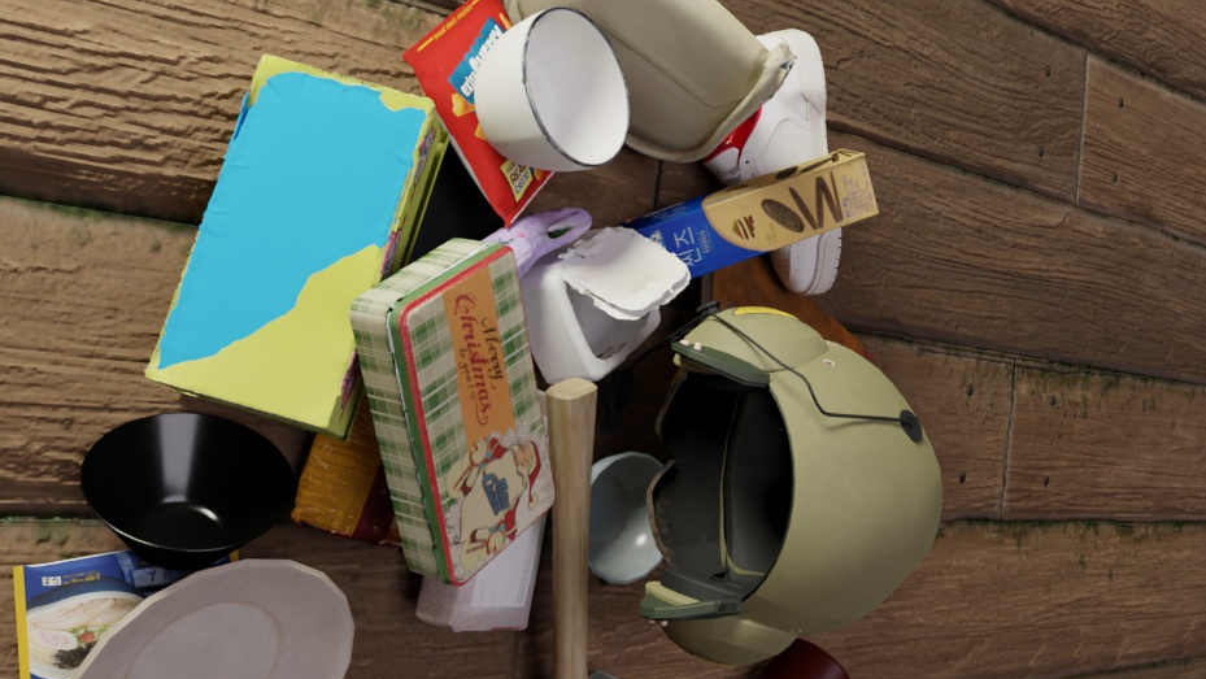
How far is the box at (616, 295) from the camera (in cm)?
90.7
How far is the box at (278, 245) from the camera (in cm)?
75.8
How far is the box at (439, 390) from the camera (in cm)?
76.5
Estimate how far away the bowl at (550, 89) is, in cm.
84.3
